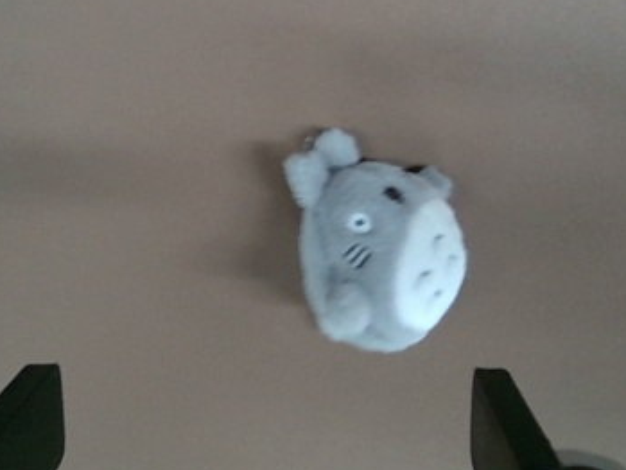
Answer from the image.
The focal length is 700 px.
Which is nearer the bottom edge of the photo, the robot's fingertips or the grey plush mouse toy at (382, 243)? the robot's fingertips
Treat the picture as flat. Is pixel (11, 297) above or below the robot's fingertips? above
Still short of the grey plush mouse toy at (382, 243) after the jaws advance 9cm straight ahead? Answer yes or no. yes
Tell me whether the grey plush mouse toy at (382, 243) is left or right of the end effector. right
